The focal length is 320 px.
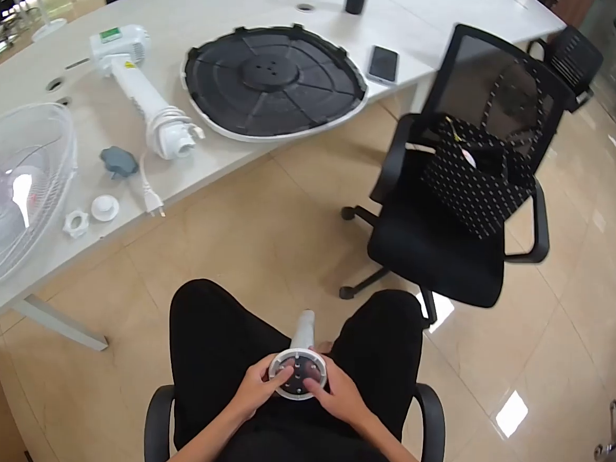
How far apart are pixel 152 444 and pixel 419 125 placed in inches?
43.99

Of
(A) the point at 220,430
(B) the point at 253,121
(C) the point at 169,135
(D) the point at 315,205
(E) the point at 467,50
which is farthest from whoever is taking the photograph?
(D) the point at 315,205

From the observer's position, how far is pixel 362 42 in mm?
822

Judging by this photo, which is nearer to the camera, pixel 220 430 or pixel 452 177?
pixel 220 430

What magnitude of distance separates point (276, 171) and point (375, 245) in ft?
2.21

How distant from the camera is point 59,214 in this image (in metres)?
0.46

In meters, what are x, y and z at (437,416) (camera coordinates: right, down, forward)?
(0.275, 0.372, 0.540)

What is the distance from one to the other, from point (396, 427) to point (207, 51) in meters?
0.96

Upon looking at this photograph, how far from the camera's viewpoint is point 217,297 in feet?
2.02

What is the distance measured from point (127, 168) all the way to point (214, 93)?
10.18 inches

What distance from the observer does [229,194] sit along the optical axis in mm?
1349

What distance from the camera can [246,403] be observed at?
48.9 centimetres

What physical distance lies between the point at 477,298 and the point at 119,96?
1.14 m

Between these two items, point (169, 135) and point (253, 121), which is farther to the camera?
point (253, 121)

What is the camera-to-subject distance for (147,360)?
3.487ft

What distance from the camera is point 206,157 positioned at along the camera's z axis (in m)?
0.57

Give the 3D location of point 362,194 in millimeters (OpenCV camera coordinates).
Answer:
(255, -169, 1485)

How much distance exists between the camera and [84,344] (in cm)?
103.8

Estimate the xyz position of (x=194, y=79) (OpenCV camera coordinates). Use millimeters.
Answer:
(-250, -345, 642)

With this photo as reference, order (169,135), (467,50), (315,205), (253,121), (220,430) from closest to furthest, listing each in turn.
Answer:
(220,430), (169,135), (253,121), (467,50), (315,205)

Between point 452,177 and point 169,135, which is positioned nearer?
point 169,135

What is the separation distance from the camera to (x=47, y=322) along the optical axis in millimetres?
882

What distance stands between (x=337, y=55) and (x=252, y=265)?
0.88 m
